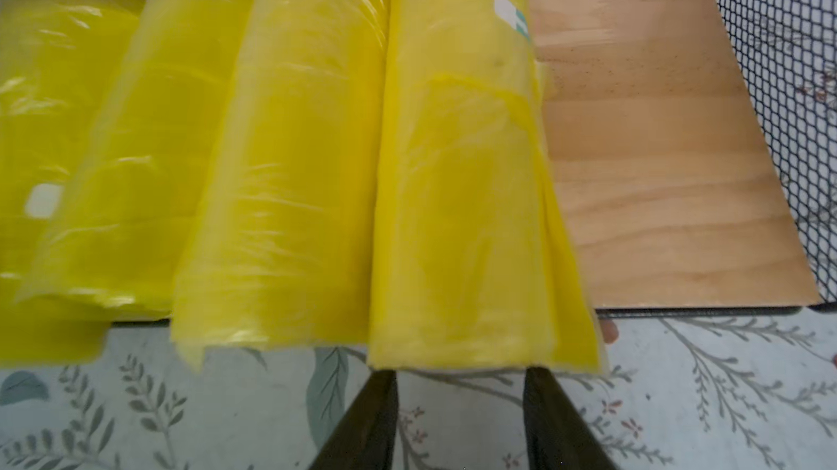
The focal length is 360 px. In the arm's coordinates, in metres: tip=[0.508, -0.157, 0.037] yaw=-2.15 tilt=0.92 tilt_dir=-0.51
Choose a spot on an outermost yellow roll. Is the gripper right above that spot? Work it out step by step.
Outermost yellow roll: pixel (458, 154)
Spot straight below the gripper: (477, 380)
Gap right in the image ≈ 0.001 m
Gap up in the image ≈ 0.048 m
Image right, in the arm's axes = (cos(yaw), sin(yaw)) = (cos(-2.15), sin(-2.15)) = (-0.547, -0.837)
Image up, in the arm's axes = (-sin(yaw), cos(yaw)) = (0.837, -0.547)
Move = gap right × image right + gap up × image up = 0.001 × (-0.547, -0.837) + 0.048 × (0.837, -0.547) = (0.040, -0.027) m
Target = tip + move = (0.508, -0.157) + (0.040, -0.027) = (0.548, -0.184) m
Distance to move = √(0.040² + (-0.027)²) = 0.048 m
Lined up (within 0.02 m)? 0.048 ≥ 0.02, so no
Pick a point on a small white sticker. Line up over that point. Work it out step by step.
Small white sticker: pixel (511, 12)
Spot straight below the gripper: (477, 380)
Gap right in the image ≈ 0.016 m
Gap up in the image ≈ 0.093 m
Image right, in the arm's axes = (cos(yaw), sin(yaw)) = (cos(-2.15), sin(-2.15)) = (-0.547, -0.837)
Image up, in the arm's axes = (-sin(yaw), cos(yaw)) = (0.837, -0.547)
Move = gap right × image right + gap up × image up = 0.016 × (-0.547, -0.837) + 0.093 × (0.837, -0.547) = (0.069, -0.064) m
Target = tip + move = (0.508, -0.157) + (0.069, -0.064) = (0.577, -0.221) m
Distance to move = √(0.069² + (-0.064)²) = 0.094 m
Lined up to begin with (within 0.02 m)? 0.094 ≥ 0.02, so no
